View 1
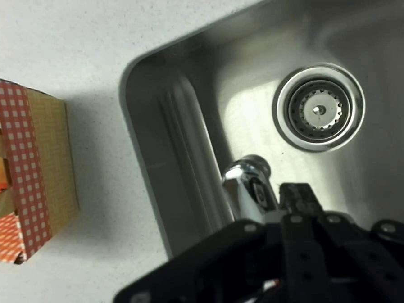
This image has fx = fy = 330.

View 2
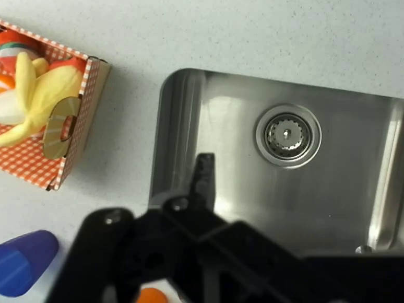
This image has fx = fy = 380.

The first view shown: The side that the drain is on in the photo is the right.
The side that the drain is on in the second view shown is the right.
